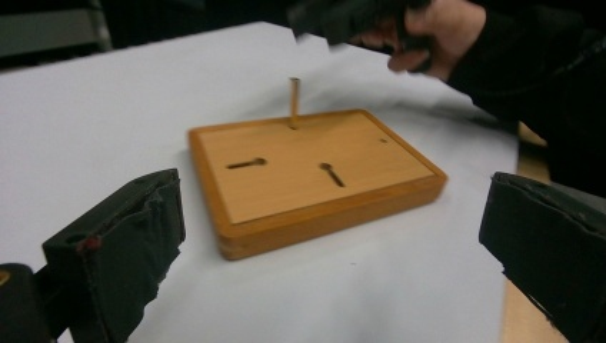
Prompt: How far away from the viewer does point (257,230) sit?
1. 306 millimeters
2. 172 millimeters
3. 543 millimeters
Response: 2. 172 millimeters

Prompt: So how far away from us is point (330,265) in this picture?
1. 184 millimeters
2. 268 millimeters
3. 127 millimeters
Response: 1. 184 millimeters

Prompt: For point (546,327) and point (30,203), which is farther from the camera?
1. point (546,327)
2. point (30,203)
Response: 2. point (30,203)

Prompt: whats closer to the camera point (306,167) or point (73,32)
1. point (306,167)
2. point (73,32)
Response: 1. point (306,167)

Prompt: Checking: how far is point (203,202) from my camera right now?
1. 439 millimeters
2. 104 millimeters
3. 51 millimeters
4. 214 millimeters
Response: 4. 214 millimeters

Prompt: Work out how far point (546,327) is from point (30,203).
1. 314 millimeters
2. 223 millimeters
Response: 1. 314 millimeters

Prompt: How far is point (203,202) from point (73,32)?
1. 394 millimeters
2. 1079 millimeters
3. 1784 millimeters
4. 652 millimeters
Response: 3. 1784 millimeters

